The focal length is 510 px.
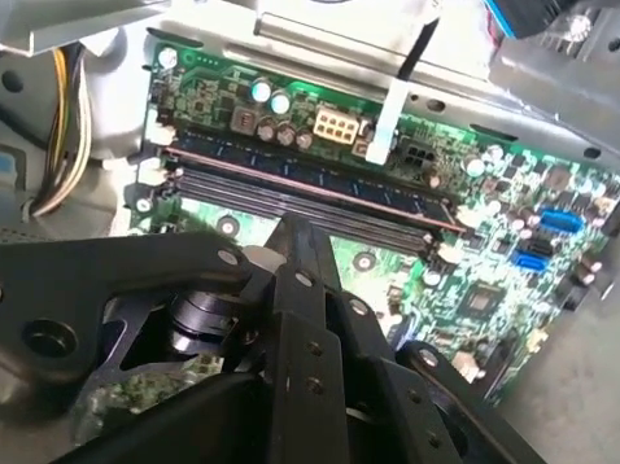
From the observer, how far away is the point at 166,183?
24.0 cm

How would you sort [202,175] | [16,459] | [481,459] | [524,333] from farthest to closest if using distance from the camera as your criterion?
1. [524,333]
2. [202,175]
3. [481,459]
4. [16,459]

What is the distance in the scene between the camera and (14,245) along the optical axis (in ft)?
0.258

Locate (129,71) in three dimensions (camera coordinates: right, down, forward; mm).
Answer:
(-84, -74, 236)

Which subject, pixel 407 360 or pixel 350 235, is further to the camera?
pixel 350 235

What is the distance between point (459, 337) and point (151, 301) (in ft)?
0.801

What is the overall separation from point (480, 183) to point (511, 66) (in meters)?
0.057

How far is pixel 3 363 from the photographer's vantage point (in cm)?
6.0

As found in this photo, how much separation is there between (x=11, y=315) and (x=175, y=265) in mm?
35

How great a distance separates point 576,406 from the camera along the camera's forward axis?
27.0 cm

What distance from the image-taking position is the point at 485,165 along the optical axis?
25.4 centimetres

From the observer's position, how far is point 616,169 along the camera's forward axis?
0.264 metres

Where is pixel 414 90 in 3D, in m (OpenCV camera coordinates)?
(0.049, -0.066, 0.246)

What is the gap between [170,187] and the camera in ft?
0.792

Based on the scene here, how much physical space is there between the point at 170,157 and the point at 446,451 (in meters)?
0.188

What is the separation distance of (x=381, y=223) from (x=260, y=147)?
0.238ft

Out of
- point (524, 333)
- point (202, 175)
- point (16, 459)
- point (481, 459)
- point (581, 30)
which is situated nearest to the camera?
point (16, 459)

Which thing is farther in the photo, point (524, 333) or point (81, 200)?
point (524, 333)

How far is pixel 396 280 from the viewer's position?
0.281 meters

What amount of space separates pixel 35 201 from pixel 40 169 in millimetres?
26

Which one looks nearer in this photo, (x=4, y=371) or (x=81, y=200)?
(x=4, y=371)

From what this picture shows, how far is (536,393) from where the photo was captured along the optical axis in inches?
11.87

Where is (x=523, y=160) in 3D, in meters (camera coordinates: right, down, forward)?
(0.102, -0.034, 0.253)
